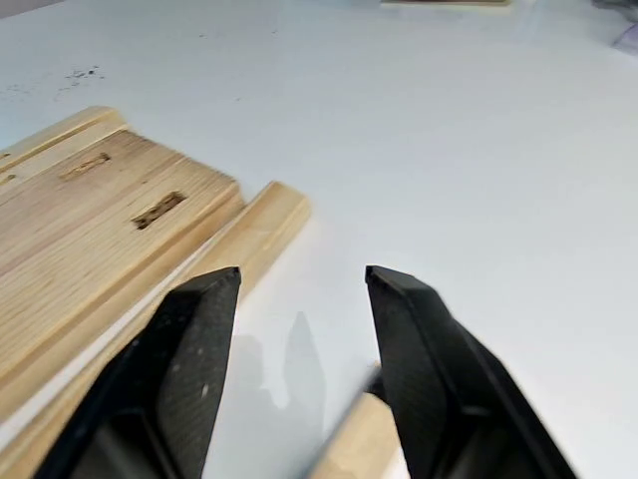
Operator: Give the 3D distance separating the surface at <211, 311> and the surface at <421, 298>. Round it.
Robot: My estimate is 0.05 meters.
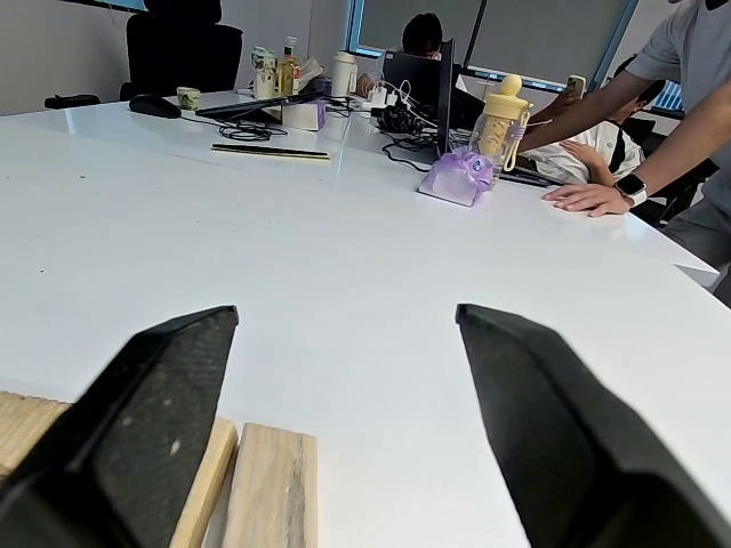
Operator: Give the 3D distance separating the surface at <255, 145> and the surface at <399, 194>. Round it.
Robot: My estimate is 0.30 meters.
